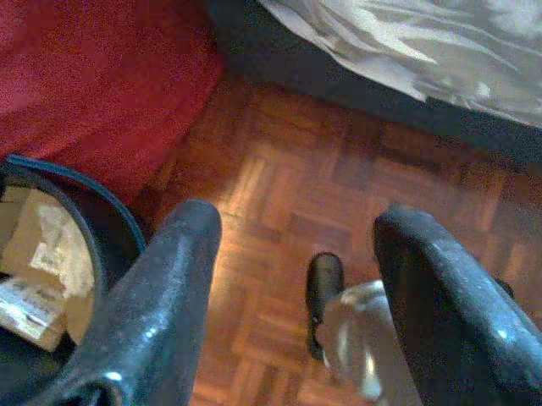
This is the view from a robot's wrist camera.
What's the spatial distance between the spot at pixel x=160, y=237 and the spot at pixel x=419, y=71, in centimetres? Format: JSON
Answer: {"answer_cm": 41.8}
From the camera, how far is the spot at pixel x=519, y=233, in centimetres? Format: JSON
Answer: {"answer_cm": 64.1}
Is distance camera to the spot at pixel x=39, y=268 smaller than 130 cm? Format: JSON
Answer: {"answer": true}
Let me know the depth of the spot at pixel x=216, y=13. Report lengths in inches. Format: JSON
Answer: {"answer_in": 17.5}
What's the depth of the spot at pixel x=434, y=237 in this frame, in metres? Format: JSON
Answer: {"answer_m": 0.074}
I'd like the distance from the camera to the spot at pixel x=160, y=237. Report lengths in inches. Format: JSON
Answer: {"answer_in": 2.9}
